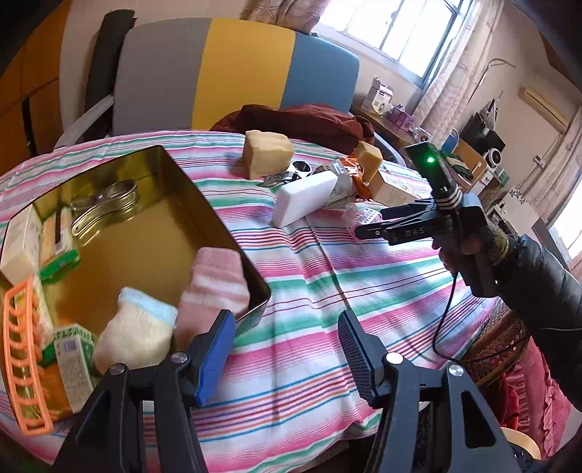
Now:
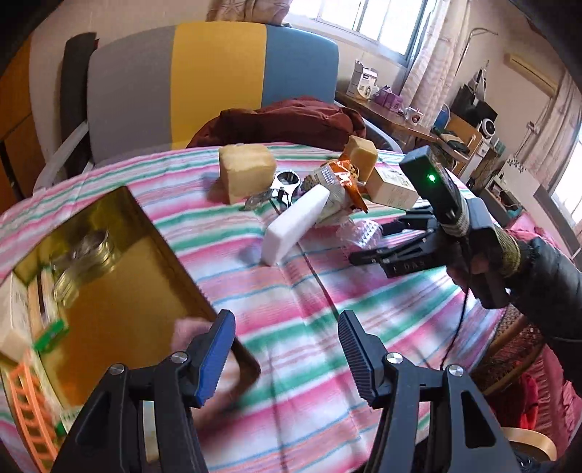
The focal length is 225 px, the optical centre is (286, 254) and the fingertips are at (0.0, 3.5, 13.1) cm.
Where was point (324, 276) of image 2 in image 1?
[327, 246]
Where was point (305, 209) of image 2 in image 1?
[315, 182]
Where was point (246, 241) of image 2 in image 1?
[261, 208]
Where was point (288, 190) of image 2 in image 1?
[301, 175]
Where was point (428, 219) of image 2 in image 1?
[426, 205]
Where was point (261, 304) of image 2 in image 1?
[269, 258]
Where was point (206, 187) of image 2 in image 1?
[229, 163]
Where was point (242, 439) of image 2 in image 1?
[239, 378]
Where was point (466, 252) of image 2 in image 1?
[457, 229]
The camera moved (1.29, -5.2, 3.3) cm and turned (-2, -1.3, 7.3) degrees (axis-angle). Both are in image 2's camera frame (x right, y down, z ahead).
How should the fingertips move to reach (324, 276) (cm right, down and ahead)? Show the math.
In image 1: (327, 246)
Lens distortion: small
Without the rotation = (327, 246) rotated by (2, 1.3, -7.3) degrees = (331, 233)
Parallax in y = 233 − 276 = -43 px
Pixels from centre = 233 − 254 = -21 px
Depth = (focal length × move down − pixels from centre × move ahead) ÷ parallax = (225 × (-5.2) − (-21) × 3.3) ÷ (-43) = (-1170 − (-69.3)) ÷ (-43) = -1100.7 ÷ (-43) = 25.6 cm
Right of the camera ≈ 4.5 cm
Down from the camera ≈ 2.6 cm
Offset = (right, down, depth) − fingertips = (4.5, 2.6, 25.6) − (0.0, 3.5, 13.1) = (4.5, -0.9, 12.5) cm
Between the fingers? no
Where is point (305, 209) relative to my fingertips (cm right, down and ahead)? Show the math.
In image 1: (315, 182)
Lens distortion: small
Without the rotation = (315, 182) rotated by (2, 1.3, -7.3) degrees = (311, 170)
Parallax in y = 170 − 209 = -39 px
Pixels from centre = 170 − 254 = -84 px
Depth = (focal length × move down − pixels from centre × move ahead) ÷ parallax = (225 × (-5.2) − (-84) × 3.3) ÷ (-39) = (-1170 − (-277.2)) ÷ (-39) = -892.8 ÷ (-39) = 22.9 cm
Right of the camera = (x − centre x) × depth ÷ focal length = (305 − 286) × 22.9 ÷ 225 = 1.9 cm
Down from the camera = (y − centre y) × depth ÷ focal length = (209 − 254) × 22.9 ÷ 225 = -4.6 cm
Offset = (right, down, depth) − fingertips = (1.9, -4.6, 22.9) − (0.0, 3.5, 13.1) = (1.9, -8.1, 9.8) cm
Between the fingers? no
